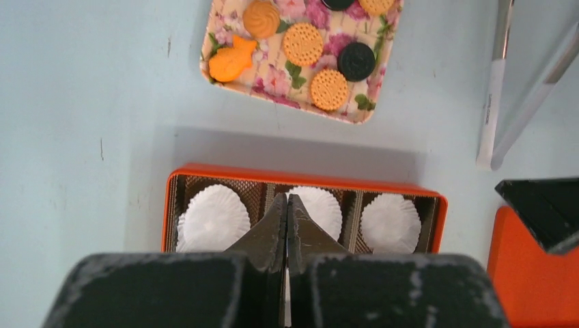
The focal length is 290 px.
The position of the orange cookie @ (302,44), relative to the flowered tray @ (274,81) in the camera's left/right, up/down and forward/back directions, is 3.4 cm to the right, 4.1 cm up and 1.2 cm back.
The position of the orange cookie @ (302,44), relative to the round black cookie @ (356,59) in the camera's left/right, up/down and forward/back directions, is 6.5 cm to the left, 1.5 cm up and 1.0 cm back.
